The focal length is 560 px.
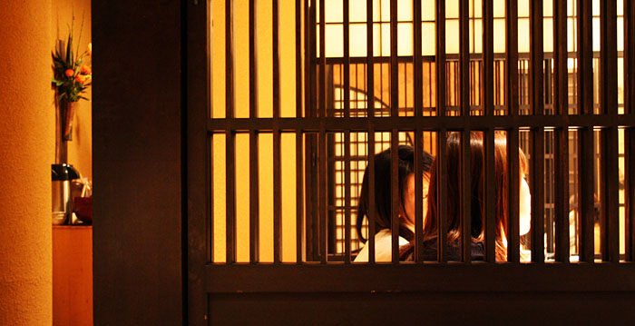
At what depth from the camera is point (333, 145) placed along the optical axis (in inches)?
114

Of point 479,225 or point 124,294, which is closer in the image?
point 124,294

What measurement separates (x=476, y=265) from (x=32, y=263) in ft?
4.07

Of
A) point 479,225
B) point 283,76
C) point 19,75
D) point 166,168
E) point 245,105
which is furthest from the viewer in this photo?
point 283,76

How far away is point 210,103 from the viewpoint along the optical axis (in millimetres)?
768

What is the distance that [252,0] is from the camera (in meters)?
0.78

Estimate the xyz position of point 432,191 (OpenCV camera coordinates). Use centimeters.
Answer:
(19, 5, 93)

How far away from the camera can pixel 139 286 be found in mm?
745

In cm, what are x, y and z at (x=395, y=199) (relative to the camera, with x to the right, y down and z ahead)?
(10, 5, 74)

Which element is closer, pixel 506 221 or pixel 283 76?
pixel 506 221

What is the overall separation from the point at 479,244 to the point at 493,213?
569mm

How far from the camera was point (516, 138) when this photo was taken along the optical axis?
0.75 m

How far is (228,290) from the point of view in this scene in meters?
0.75

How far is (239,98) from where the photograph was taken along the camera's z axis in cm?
220

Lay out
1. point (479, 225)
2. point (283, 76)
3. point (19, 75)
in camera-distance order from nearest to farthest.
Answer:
1. point (479, 225)
2. point (19, 75)
3. point (283, 76)

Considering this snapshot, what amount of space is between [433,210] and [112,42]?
25.4 inches

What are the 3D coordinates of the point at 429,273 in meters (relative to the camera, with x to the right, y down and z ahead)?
(0.15, 0.15, 0.75)

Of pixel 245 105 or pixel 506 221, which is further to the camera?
pixel 245 105

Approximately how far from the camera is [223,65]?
5.98 feet

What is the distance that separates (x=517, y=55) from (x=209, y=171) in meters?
0.45

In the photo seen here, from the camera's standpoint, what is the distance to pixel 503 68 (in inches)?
111

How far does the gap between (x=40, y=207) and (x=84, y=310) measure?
5.35 ft

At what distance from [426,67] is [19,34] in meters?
2.19
